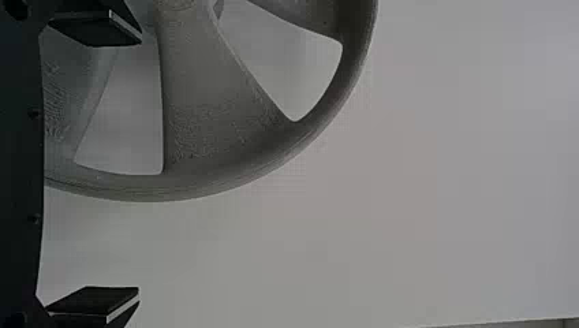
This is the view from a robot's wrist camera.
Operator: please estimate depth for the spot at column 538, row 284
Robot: 12.6 inches
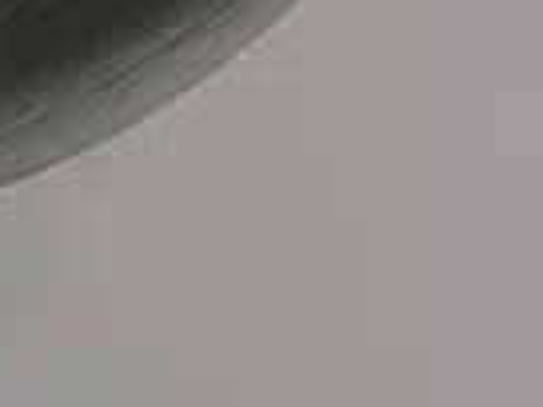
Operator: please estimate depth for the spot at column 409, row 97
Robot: 14.0 inches
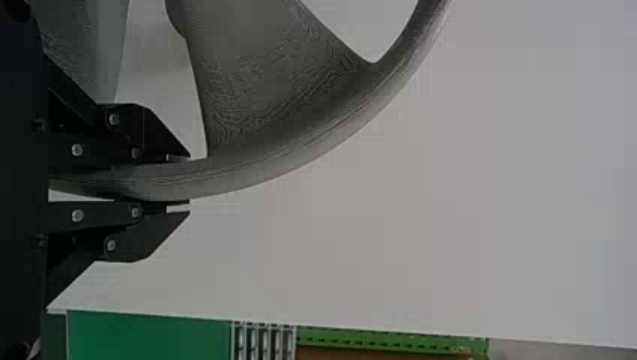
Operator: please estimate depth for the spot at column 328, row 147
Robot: 5.1 inches
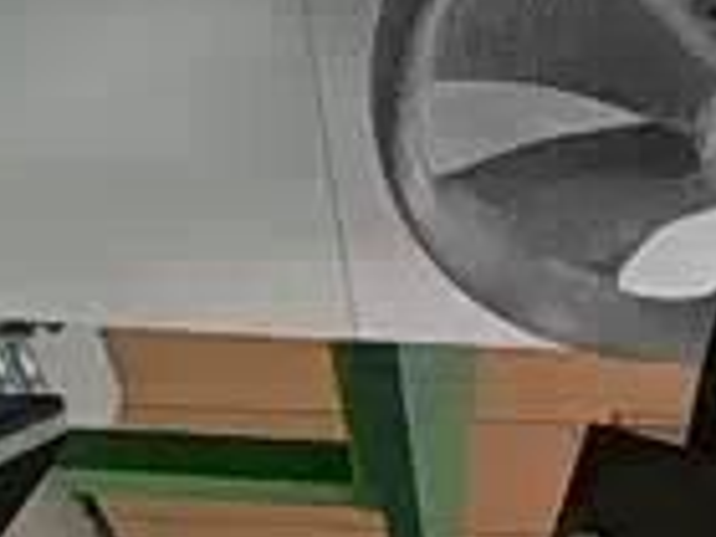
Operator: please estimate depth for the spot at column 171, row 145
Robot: 22.9 inches
